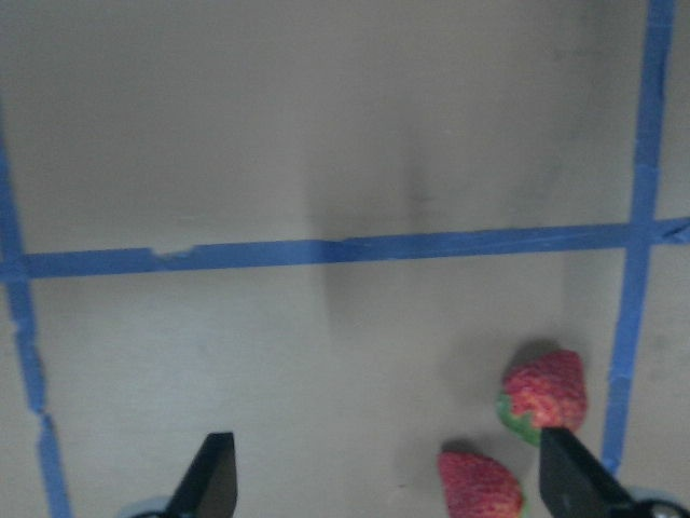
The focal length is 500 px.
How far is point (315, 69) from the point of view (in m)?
0.18

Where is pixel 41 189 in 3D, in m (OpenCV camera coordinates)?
(-0.115, -0.027, 0.188)

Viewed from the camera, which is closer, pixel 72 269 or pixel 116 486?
pixel 72 269

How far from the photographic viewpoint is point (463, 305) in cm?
20.2

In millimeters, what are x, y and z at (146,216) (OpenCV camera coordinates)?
(-76, -17, 191)

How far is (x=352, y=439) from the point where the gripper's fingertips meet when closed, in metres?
0.06

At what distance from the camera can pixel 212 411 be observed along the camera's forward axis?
0.689ft

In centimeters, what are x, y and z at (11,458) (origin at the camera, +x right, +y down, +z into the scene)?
(-14.3, 8.4, 21.3)

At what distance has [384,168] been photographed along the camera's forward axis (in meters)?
0.19

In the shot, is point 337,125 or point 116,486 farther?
point 116,486

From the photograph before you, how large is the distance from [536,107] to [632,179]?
0.05 m

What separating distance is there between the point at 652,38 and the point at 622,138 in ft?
0.12

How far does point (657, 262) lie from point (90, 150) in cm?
22.4

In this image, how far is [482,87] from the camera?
0.18 metres

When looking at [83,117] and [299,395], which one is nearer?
[83,117]

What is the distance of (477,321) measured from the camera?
204 millimetres

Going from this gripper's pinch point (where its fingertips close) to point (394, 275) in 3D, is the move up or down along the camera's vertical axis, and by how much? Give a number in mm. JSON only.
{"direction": "up", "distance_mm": 52}

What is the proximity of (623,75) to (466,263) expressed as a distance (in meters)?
0.09

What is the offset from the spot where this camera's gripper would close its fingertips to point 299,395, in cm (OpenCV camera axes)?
(-3.2, -0.2, 4.9)

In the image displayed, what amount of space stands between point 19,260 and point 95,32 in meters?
0.09

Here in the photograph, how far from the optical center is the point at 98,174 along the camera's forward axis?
0.614 feet

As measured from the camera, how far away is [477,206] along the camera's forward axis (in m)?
0.19

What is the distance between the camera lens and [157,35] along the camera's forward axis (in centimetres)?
17.7

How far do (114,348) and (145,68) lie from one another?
109mm

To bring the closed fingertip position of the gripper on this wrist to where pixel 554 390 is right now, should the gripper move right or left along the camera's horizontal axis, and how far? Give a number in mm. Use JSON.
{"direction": "right", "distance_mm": 64}
